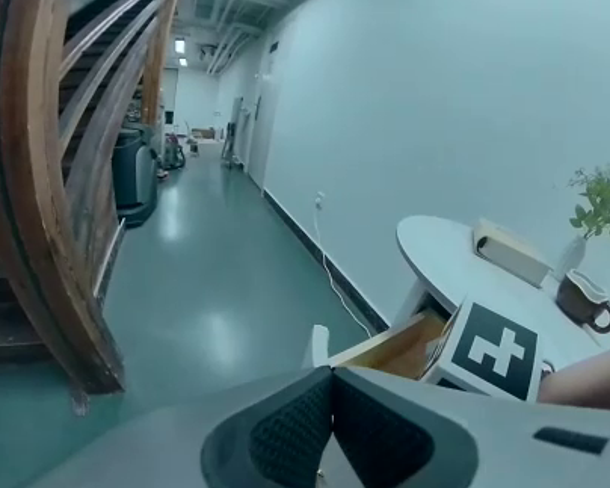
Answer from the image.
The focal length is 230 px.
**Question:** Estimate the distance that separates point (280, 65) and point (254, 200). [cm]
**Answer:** about 154.4 cm

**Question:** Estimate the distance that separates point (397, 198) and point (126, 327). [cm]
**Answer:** about 137.2 cm

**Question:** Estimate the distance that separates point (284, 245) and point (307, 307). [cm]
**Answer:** about 65.9 cm

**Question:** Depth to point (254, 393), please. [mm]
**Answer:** about 76 mm

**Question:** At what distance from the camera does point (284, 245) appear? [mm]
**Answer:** about 1754 mm

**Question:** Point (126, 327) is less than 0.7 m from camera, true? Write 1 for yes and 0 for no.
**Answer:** 0

